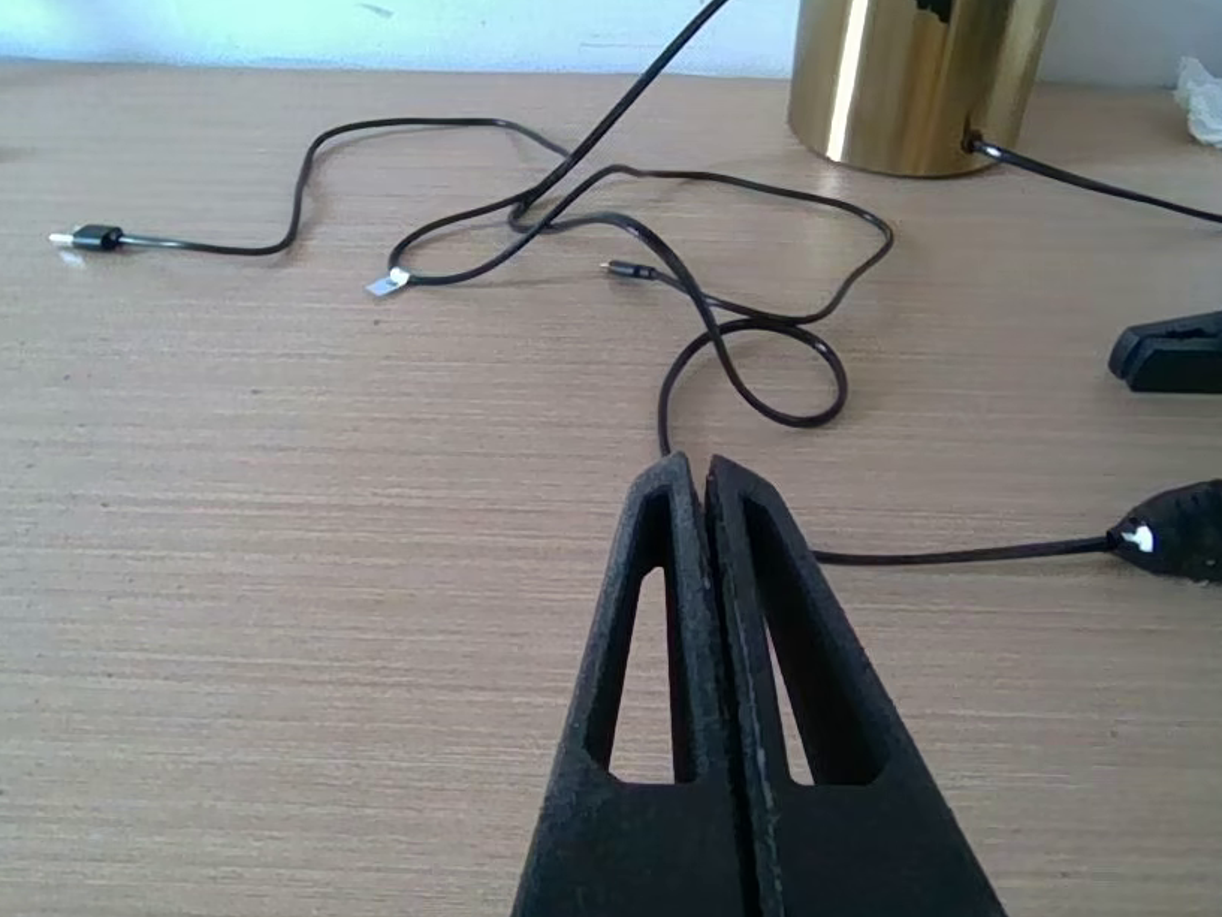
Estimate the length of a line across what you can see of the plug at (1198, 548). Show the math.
Physical size ~ 3.1 cm
Edges: (1184, 487), (1207, 581)
Size in pixels = sqrt((1207 - 1184)**2 + (581 - 487)**2) = 97 px
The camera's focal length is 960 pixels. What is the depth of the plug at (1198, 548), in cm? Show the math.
Depth = focal length * physical size / size in pixels = 960 * 3.1 / 97 = 30.7 cm
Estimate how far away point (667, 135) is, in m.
0.50
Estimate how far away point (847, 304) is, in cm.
40.8
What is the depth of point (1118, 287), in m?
0.42
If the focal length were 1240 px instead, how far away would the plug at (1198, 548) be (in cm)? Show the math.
Depth = focal length * physical size / size in pixels = 1240 * 3.1 / 97 = 39.6 cm
